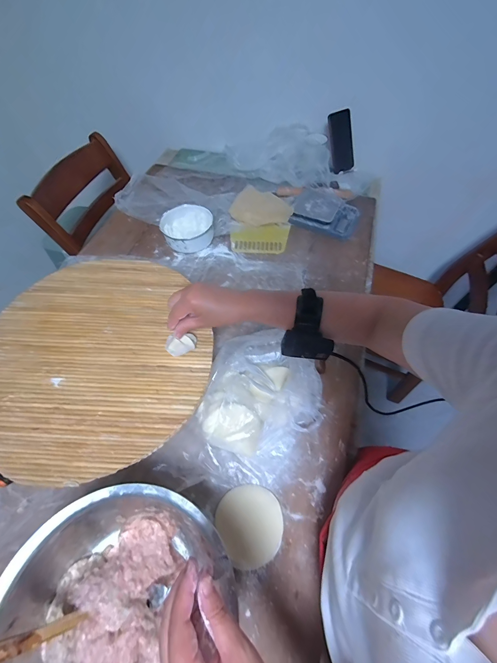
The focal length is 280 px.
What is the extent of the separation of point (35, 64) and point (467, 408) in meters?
1.842

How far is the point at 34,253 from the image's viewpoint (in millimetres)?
1433

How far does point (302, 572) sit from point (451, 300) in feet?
3.901

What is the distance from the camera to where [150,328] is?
49.9 cm

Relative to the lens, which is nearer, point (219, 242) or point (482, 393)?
point (482, 393)

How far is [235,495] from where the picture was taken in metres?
0.469

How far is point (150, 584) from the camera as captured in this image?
0.374 m

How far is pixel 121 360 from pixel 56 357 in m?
0.115

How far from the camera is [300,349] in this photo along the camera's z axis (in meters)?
0.392

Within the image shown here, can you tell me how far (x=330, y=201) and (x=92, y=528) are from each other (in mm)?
911

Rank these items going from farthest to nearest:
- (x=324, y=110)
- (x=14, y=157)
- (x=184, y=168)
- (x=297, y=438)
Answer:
(x=14, y=157) > (x=184, y=168) > (x=324, y=110) > (x=297, y=438)

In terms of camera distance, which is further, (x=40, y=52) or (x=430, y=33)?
(x=40, y=52)

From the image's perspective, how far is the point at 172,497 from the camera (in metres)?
0.372

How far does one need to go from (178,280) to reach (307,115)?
827 millimetres

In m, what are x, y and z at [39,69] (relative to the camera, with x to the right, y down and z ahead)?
(-0.882, -1.102, 1.174)

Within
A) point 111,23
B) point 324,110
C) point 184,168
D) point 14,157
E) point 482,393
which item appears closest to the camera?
point 482,393

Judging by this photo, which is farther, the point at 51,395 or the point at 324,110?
the point at 324,110

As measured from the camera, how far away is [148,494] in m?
0.370

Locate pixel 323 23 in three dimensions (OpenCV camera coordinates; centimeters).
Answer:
(18.7, -76.7, 69.4)

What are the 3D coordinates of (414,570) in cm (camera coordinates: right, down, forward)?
(12.8, 18.5, 21.5)

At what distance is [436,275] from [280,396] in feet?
3.315

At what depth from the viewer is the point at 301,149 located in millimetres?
902

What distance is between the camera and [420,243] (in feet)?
3.693
